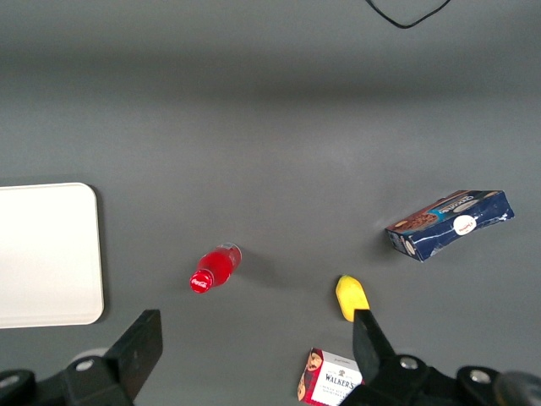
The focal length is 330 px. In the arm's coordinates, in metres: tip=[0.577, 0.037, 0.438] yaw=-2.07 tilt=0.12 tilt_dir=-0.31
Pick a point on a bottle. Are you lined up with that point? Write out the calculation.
Bottle: at (218, 264)
Going straight down, the gripper lands at: (275, 232)
Error right in the image ≈ -0.078 m
Error up in the image ≈ -0.034 m
Image right, in the arm's axes = (cos(yaw), sin(yaw)) = (cos(-2.07), sin(-2.07)) = (-0.479, -0.878)
Image up, in the arm's axes = (-sin(yaw), cos(yaw)) = (0.878, -0.479)
Move = error right × image right + error up × image up = -0.078 × (-0.479, -0.878) + (-0.034) × (0.878, -0.479) = (0.008, 0.085) m
Target = tip + move = (0.577, 0.037) + (0.008, 0.085) = (0.585, 0.122) m
Length of the move = √(0.008² + 0.085²) = 0.085 m
Lined up (within 0.02 m)? 0.085 ≥ 0.02, so no
